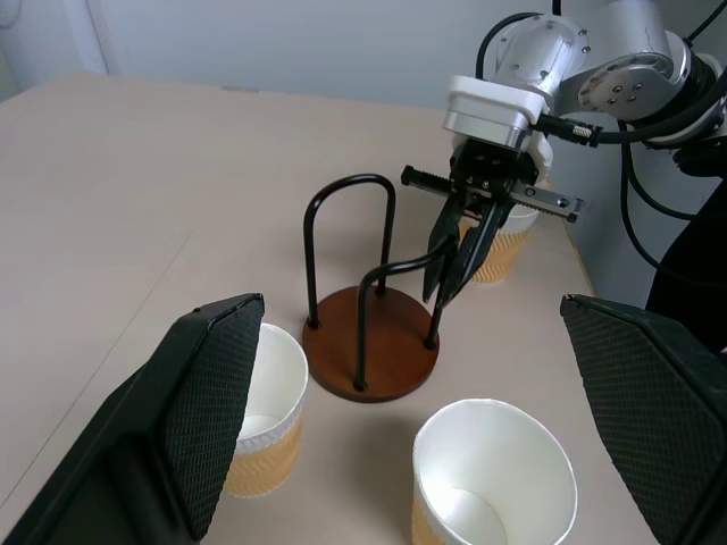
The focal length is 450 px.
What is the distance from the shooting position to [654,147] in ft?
1.195

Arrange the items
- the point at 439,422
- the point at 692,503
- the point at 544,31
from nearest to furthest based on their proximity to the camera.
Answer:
the point at 692,503 → the point at 439,422 → the point at 544,31

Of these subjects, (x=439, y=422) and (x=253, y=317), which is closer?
(x=253, y=317)

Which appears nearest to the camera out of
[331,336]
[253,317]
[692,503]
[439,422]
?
[692,503]

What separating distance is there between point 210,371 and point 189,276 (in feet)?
1.165

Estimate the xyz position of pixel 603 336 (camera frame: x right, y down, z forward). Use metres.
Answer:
(0.046, 0.012, 0.086)

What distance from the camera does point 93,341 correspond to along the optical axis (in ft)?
1.139

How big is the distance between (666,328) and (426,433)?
0.529 ft

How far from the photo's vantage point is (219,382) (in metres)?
0.078

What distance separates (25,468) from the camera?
27.4 cm

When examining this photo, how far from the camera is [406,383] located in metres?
0.324

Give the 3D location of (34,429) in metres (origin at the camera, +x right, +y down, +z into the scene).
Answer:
(-0.218, 0.103, 0.293)

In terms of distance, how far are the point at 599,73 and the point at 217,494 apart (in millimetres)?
321

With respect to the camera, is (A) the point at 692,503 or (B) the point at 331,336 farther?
(B) the point at 331,336

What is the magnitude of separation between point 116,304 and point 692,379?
0.404 meters

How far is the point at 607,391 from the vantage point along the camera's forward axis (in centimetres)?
8.5

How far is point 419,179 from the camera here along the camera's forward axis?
31.0 centimetres

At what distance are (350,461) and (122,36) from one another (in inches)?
37.66

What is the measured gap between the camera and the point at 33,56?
88.4 centimetres

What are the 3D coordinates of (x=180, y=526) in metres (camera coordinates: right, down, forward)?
(-0.027, 0.037, 0.066)

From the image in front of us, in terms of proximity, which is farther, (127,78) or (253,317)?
(127,78)

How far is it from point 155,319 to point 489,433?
0.901ft

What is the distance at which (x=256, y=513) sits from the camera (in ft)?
0.852
